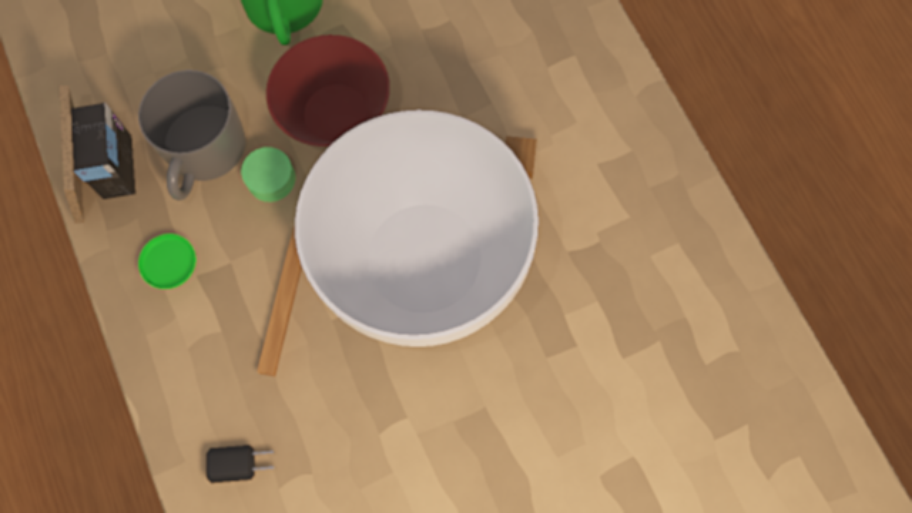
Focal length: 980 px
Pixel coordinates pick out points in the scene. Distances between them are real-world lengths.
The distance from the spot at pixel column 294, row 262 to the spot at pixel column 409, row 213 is 11.2cm.
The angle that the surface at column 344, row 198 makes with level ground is 61°.
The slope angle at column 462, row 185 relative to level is 50°.
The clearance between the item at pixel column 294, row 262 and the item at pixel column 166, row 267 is 7.8cm.
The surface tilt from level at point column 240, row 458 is 2°.
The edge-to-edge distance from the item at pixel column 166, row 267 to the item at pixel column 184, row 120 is 3.1cm.
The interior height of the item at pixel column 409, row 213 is 9.6cm.
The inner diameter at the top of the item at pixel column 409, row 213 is 18.6cm.
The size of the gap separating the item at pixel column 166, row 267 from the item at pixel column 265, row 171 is 7.0cm.
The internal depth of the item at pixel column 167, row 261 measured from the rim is 0.6cm.
